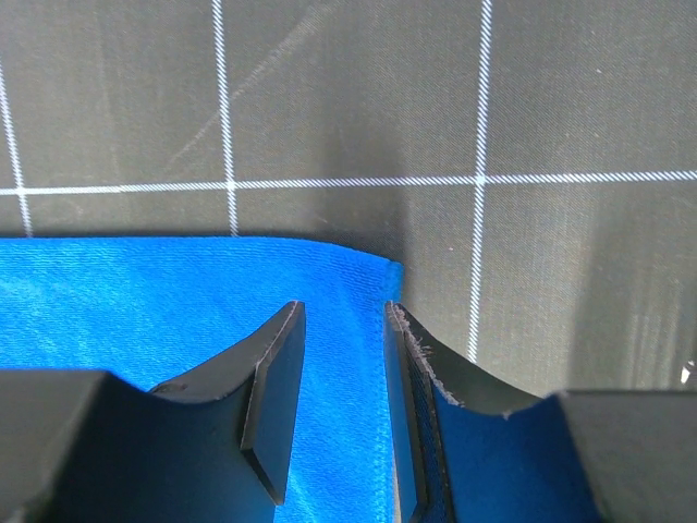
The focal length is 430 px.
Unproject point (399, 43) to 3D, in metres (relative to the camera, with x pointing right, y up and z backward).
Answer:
(0.019, 0.083, -0.161)

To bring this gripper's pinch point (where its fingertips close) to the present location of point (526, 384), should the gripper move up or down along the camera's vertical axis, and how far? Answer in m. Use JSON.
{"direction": "down", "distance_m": 0.035}

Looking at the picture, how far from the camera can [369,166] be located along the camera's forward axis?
0.173 meters

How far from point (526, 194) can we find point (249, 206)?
0.114 m

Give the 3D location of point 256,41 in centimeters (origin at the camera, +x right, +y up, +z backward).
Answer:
(-3.8, 8.8, -17.0)

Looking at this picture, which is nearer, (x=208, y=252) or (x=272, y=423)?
(x=272, y=423)

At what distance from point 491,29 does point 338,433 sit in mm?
179

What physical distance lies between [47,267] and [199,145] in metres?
0.099

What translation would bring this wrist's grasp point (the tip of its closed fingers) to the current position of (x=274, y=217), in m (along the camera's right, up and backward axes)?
(-0.030, 0.037, -0.036)

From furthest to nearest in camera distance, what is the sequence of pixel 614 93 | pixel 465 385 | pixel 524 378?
1. pixel 524 378
2. pixel 614 93
3. pixel 465 385

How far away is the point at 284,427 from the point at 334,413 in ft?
0.300

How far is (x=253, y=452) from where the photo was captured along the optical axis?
0.073 meters

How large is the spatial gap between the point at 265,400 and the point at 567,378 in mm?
147

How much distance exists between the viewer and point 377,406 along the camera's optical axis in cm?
18.7

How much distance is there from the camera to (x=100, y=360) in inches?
8.22

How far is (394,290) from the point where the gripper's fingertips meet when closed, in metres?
0.036

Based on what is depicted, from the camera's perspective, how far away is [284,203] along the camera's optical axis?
183mm

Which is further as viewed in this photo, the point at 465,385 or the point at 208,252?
the point at 208,252

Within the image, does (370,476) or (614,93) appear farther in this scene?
(370,476)

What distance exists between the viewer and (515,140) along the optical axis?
0.162m

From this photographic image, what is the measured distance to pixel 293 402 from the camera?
0.120 metres

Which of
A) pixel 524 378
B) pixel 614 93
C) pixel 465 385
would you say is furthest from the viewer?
pixel 524 378

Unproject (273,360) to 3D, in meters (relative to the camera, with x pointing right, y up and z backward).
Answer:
(-0.016, -0.021, -0.091)

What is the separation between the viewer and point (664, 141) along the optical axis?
153 millimetres

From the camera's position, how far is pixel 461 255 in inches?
6.90

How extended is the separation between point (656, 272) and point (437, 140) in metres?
0.099

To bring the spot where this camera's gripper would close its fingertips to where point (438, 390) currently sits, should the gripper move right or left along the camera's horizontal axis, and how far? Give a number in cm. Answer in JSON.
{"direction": "right", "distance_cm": 1.8}
